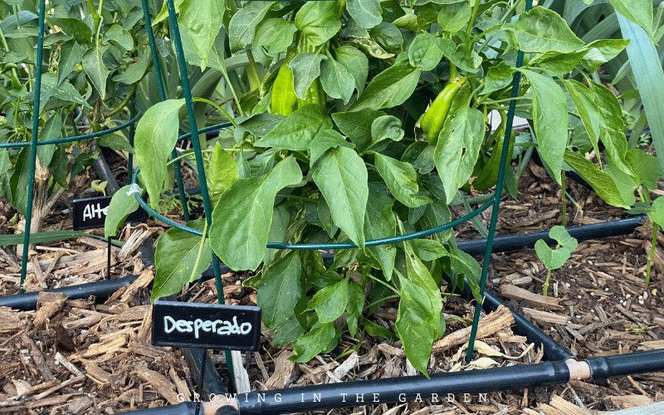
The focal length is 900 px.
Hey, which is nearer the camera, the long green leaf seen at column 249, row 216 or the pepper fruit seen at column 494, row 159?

long green leaf

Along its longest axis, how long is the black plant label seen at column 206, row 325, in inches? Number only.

3.8

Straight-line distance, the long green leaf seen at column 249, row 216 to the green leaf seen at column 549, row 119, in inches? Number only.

10.0

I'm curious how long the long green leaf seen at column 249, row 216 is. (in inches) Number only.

4.1

